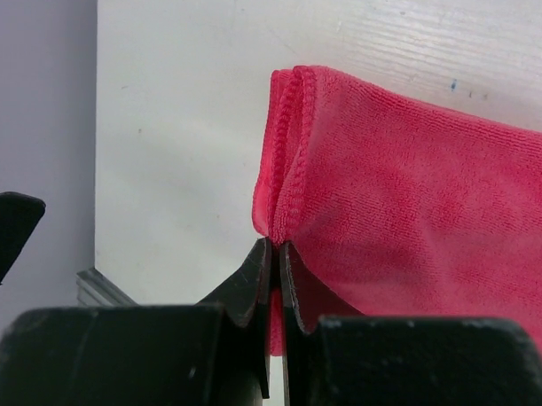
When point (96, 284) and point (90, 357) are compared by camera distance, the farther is point (96, 284).
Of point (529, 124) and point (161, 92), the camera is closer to point (529, 124).
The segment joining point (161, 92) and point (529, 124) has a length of 0.297 meters.
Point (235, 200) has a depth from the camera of 0.317 meters.
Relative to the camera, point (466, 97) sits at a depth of 0.199 meters.
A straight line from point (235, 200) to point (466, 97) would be 0.196 meters long.
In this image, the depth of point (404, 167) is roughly 0.165 meters.
